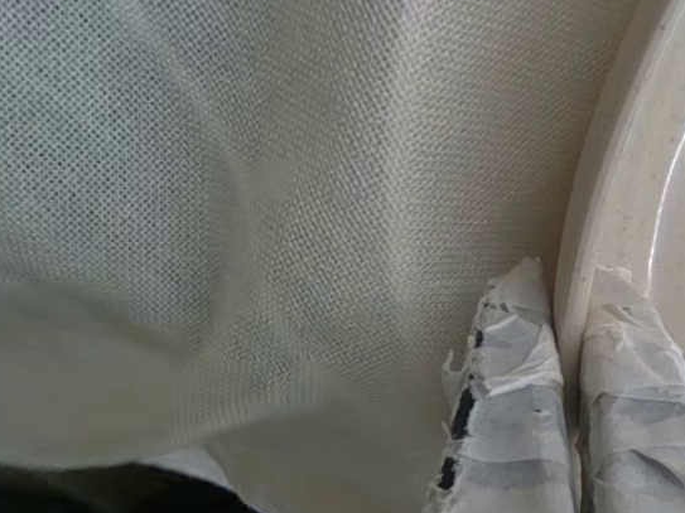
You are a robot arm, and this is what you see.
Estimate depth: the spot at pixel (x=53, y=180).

About 5.3 in

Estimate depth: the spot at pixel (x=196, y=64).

About 4.9 in

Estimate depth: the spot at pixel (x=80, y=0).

About 4.8 in

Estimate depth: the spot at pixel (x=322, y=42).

About 4.5 in

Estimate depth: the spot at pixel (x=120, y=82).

About 5.1 in

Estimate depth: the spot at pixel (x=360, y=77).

About 4.5 in

